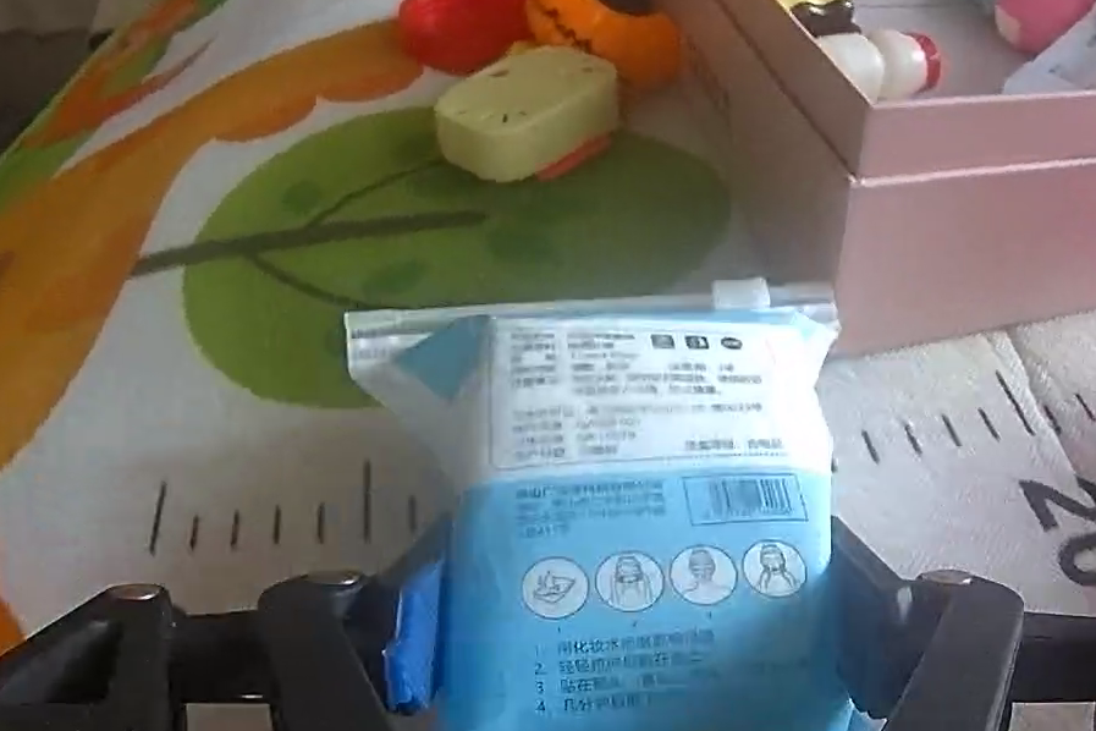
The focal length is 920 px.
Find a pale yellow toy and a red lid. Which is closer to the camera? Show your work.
Pale yellow toy: at (541, 111), depth ≈ 25.6 cm
Red lid: at (460, 23), depth ≈ 33.6 cm
Comparison: 25.6 < 33.6
Closer: pale yellow toy
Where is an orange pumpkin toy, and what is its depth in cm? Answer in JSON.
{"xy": [582, 0], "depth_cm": 28.5}
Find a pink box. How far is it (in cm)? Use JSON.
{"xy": [954, 210], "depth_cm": 19.2}
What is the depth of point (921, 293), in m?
0.208
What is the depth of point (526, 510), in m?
0.110
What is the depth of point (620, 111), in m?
0.304
